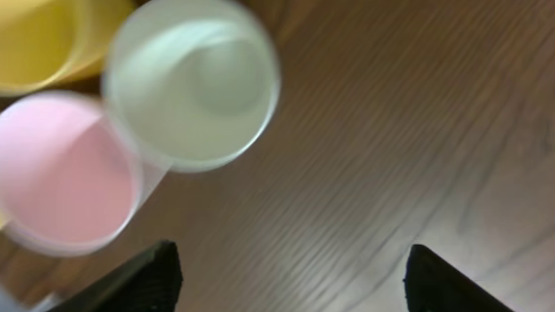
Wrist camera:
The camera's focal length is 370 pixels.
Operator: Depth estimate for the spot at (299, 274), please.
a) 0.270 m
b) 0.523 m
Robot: a) 0.270 m
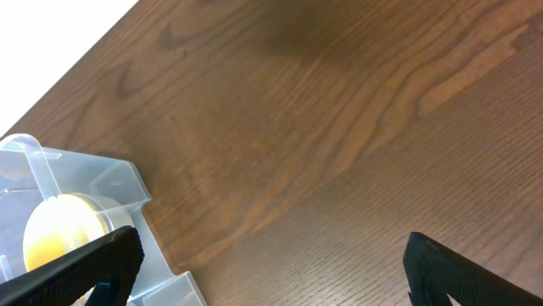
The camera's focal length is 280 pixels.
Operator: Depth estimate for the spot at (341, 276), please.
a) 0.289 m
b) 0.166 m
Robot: a) 0.289 m
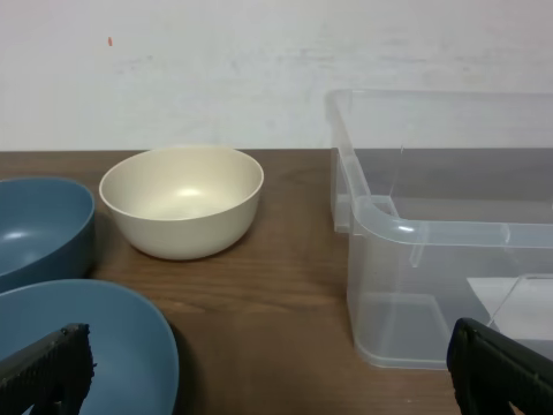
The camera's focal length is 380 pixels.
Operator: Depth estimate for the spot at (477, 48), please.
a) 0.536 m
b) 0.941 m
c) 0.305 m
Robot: a) 0.536 m
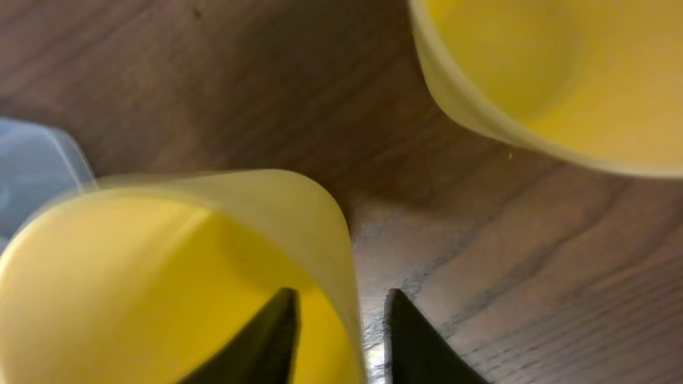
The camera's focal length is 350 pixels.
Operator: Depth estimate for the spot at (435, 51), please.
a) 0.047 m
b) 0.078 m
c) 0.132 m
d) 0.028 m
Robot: c) 0.132 m
